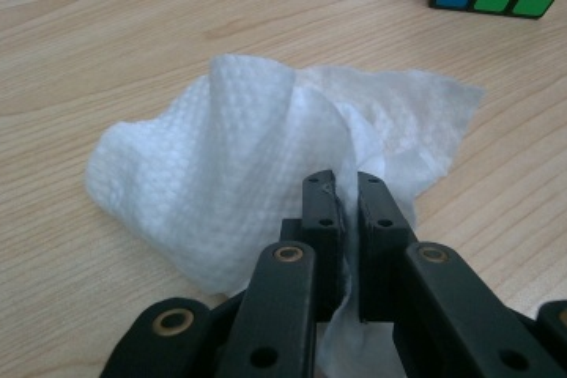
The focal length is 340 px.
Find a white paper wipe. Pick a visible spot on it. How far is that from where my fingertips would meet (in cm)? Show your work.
Where the fingertips would meet: pixel (337, 212), depth ≈ 11.4 cm
White paper wipe: pixel (196, 172), depth ≈ 10.0 cm
Ahead = object depth − fingertip depth = 10.0 − 11.4 = -1.4 cm
Right of the fingertips ≈ -4.3 cm
Down from the fingertips ≈ -1.2 cm
Total distance = √(ahead² + right² + down²) = √((-1.4)² + (-4.3)² + (-1.2)²) = 4.7 cm
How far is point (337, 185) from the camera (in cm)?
9.9
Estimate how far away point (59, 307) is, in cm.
10.2
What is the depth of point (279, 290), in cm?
6.1
